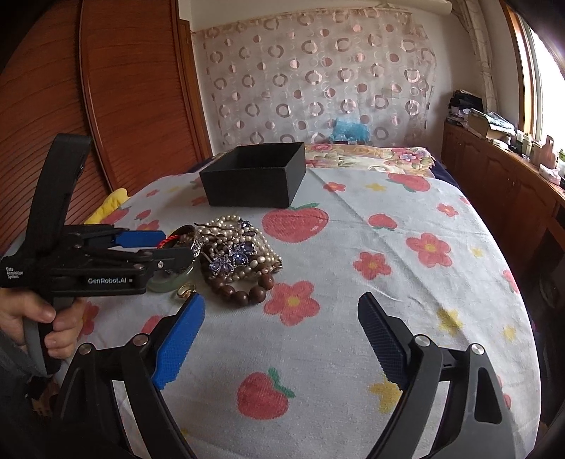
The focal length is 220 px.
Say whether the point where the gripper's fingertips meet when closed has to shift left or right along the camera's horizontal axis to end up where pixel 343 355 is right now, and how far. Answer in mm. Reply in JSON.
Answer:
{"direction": "right", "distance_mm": 41}

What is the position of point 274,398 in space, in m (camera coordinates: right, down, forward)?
(-0.004, 0.101, 0.109)

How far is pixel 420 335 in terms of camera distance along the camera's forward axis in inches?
2.58

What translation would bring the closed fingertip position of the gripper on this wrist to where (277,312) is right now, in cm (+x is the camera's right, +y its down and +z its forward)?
(-0.4, 2.2, 3.3)

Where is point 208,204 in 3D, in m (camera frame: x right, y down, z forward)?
(-0.115, -0.053, 0.326)

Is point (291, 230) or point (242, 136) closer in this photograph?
point (291, 230)

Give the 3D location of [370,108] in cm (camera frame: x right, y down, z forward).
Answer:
(83.0, -121.0, 165.8)

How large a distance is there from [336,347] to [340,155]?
4.141 feet

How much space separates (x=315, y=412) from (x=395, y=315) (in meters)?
0.092

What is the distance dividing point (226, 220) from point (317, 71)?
6.605ft

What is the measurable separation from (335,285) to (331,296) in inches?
0.46

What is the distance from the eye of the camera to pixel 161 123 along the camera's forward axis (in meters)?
0.966

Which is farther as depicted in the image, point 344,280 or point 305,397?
point 344,280

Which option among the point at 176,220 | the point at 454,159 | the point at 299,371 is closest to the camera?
the point at 299,371

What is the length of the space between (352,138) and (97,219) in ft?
6.259

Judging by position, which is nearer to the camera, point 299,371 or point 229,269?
point 299,371

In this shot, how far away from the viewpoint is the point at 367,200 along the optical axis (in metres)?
0.279

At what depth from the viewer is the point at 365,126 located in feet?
5.736

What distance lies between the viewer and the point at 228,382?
0.393 feet

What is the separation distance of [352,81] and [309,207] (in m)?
1.976

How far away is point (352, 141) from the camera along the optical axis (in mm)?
1712

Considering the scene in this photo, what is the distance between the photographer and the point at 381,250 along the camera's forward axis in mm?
201

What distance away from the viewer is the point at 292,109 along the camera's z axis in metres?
1.846

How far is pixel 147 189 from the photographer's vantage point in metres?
0.445

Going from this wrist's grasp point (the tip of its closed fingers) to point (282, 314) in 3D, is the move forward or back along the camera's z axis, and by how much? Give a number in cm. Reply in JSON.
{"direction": "forward", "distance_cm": 3.1}

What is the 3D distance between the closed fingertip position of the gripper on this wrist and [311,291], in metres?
0.052

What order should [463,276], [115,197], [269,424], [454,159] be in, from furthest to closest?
1. [454,159]
2. [115,197]
3. [463,276]
4. [269,424]
